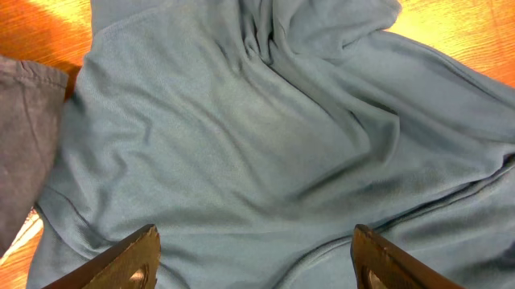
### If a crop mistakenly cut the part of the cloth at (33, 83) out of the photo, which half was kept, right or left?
right

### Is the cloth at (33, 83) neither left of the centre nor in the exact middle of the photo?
no

